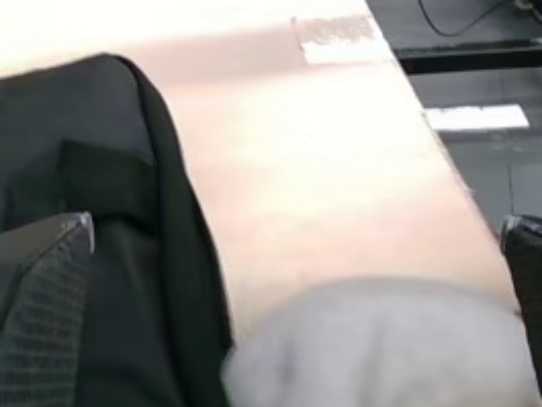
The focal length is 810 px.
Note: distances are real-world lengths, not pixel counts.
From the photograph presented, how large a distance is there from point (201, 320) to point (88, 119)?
123 millimetres

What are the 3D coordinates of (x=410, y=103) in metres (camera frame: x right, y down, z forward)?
(0.066, -0.049, 0.392)

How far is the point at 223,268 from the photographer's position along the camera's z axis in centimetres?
30.3

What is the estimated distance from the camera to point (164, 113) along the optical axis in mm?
334

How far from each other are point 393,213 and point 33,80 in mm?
171

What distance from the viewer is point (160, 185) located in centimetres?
27.9

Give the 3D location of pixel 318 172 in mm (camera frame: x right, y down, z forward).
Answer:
(19, -14, 353)

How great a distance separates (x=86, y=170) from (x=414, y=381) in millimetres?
131

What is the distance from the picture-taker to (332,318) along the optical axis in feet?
0.844

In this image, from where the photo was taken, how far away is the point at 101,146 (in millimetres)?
298

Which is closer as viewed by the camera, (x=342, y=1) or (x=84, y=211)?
(x=84, y=211)

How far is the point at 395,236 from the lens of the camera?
1.024ft

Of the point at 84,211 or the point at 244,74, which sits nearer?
the point at 84,211

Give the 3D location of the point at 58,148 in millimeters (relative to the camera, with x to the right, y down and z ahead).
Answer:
(-80, -21, 295)

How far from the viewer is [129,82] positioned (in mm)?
357

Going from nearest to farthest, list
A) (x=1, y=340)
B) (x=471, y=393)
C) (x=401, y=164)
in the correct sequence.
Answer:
(x=1, y=340) < (x=471, y=393) < (x=401, y=164)

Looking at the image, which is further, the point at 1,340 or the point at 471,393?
the point at 471,393

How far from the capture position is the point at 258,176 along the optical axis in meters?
0.353

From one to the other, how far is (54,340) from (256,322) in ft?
0.626

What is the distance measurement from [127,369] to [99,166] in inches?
3.67

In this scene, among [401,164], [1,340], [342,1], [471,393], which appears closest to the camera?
[1,340]

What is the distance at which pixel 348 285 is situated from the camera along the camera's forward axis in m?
0.269

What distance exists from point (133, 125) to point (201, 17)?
195 millimetres
